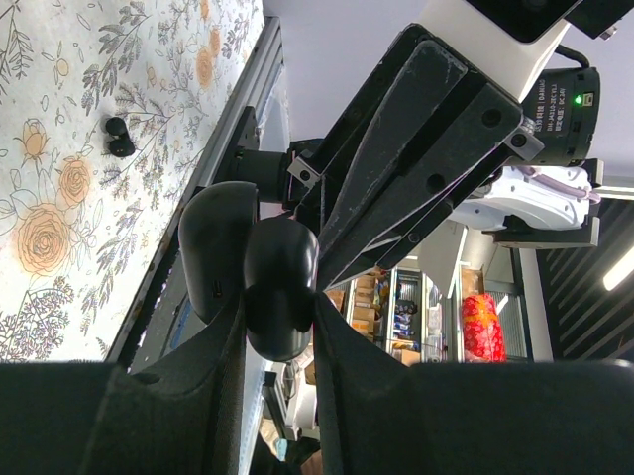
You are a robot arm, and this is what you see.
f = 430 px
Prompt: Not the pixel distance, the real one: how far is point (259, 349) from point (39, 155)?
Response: 17.5 centimetres

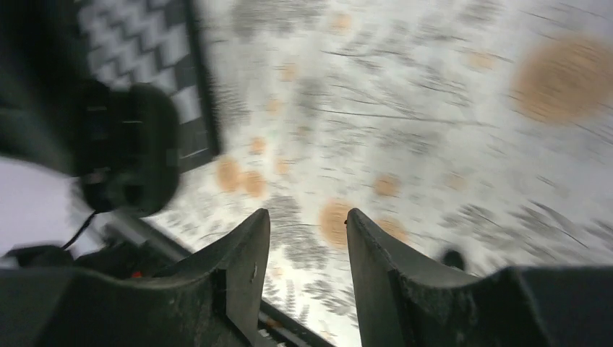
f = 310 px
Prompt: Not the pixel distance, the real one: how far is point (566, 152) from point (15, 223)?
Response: 86.1 centimetres

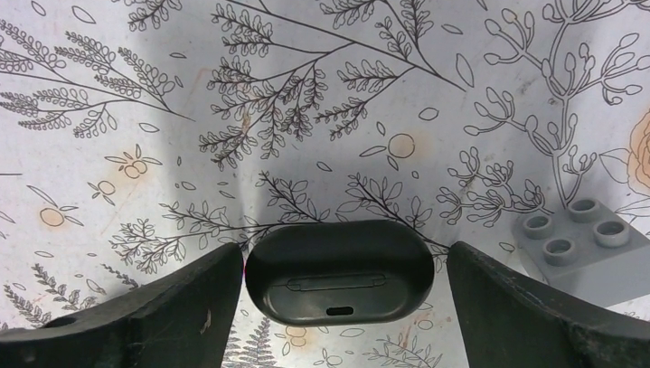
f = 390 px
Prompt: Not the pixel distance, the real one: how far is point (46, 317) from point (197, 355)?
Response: 11.4 centimetres

